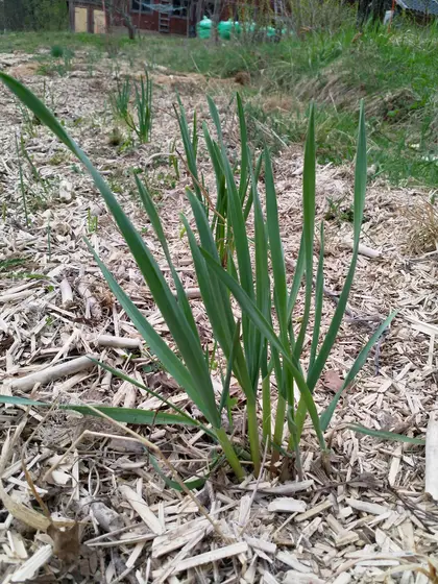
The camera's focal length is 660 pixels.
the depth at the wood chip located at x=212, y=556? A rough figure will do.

540 millimeters.

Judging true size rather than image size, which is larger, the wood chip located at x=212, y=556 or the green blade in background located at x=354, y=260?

my pick is the green blade in background

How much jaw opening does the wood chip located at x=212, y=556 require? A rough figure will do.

Maybe 9 millimeters.

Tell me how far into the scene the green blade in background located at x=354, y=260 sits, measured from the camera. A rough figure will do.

553 millimeters, roughly.

